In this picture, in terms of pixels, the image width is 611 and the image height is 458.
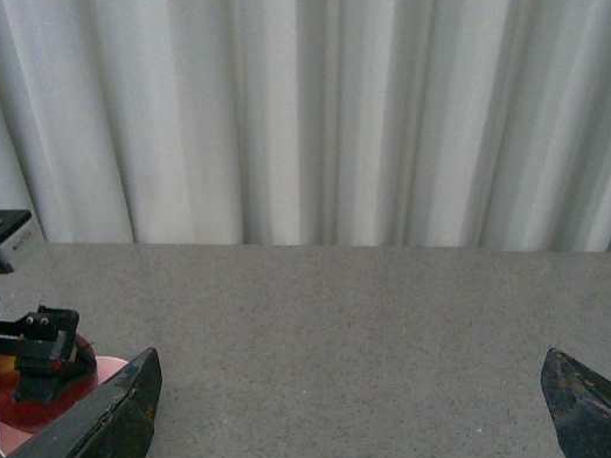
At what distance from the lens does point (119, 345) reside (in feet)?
1.718

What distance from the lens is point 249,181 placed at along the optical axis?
0.719m

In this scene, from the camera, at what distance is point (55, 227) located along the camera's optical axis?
73.7cm

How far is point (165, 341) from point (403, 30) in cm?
48.7

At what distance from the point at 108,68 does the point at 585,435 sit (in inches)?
26.85

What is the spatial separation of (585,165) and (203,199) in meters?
0.576

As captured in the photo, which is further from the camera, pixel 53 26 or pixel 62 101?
pixel 62 101

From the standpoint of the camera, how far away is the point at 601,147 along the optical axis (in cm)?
68.1

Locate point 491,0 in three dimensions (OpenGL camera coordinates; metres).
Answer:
(0.226, 0.278, -0.579)

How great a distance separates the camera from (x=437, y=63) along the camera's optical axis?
0.648m

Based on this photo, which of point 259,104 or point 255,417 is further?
point 259,104

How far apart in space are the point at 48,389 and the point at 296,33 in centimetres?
48.3

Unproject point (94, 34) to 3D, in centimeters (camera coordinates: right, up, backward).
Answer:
(-27.2, 24.9, -60.7)

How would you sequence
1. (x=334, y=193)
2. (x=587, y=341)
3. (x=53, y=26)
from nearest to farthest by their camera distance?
(x=587, y=341), (x=53, y=26), (x=334, y=193)

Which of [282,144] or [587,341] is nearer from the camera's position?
[587,341]

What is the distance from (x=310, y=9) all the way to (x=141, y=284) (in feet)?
1.380

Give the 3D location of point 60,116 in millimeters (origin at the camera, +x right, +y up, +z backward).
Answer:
(-328, 150, -627)

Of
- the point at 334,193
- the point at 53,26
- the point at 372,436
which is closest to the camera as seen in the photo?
the point at 372,436

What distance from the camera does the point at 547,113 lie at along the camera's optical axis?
65.3 cm

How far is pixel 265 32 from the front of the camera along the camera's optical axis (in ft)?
1.986

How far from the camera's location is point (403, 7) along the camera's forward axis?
0.593 metres

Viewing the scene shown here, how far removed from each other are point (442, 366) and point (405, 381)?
49mm

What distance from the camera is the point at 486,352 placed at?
0.516 metres
